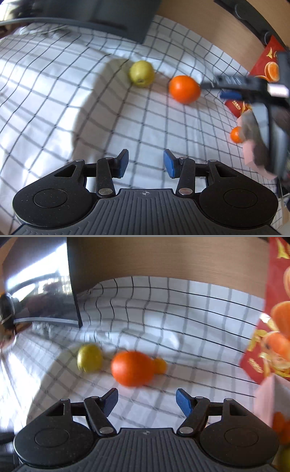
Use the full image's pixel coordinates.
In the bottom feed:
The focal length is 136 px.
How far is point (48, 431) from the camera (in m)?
0.045
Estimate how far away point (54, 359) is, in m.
0.280
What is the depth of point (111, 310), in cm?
33.2
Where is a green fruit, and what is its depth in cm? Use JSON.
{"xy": [90, 358], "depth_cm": 27.0}
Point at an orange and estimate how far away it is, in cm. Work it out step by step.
Location: (132, 368)
Opposite edges: (110, 369), (154, 369)
Span in pixels = 154 - 110 = 44 px
True span: about 7.8 cm
Depth = focal length * true span / span in pixels = 136 * 7.8 / 44 = 24.1 cm
